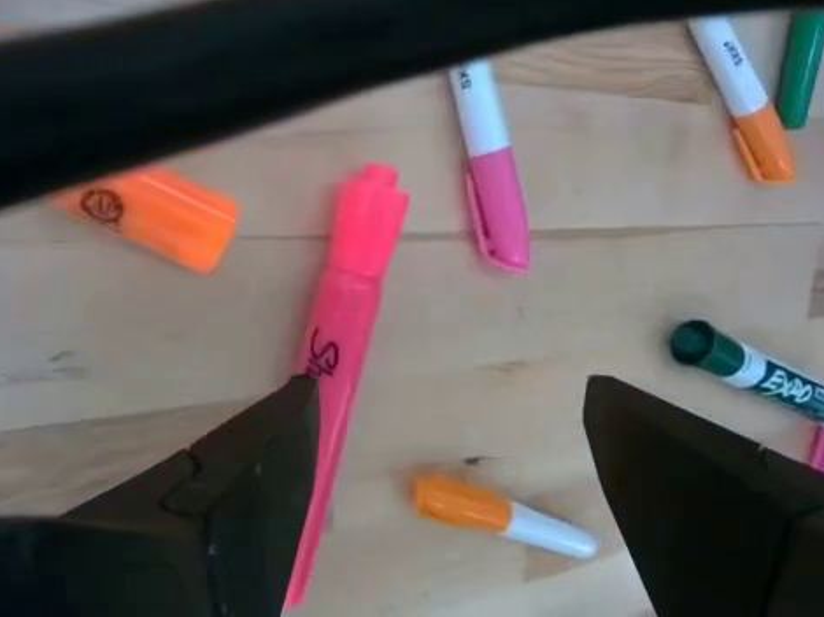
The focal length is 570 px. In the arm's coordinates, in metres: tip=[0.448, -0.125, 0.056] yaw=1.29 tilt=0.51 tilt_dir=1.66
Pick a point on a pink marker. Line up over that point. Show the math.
Pink marker: at (337, 353)
Spot straight below the gripper: (365, 353)
Offset right in the picture: about -0.006 m
Offset up in the picture: about 0.000 m
Picture right, in the arm's axes = (cos(yaw), sin(yaw)) = (cos(1.29), sin(1.29)) = (0.277, 0.961)
Picture up, in the arm's axes = (-sin(yaw), cos(yaw)) = (-0.961, 0.277)
Move = offset right * picture right + offset up * picture up = -0.006 * (0.277, 0.961) + 0.000 * (-0.961, 0.277) = (-0.002, -0.006) m
Target = tip + move = (0.448, -0.125) + (-0.002, -0.006) = (0.446, -0.131) m
Distance to move = sqrt((-0.002)^2 + (-0.006)^2) = 0.006 m
Lined up to begin with (within 0.02 m)? 0.006 < 0.02, so yes
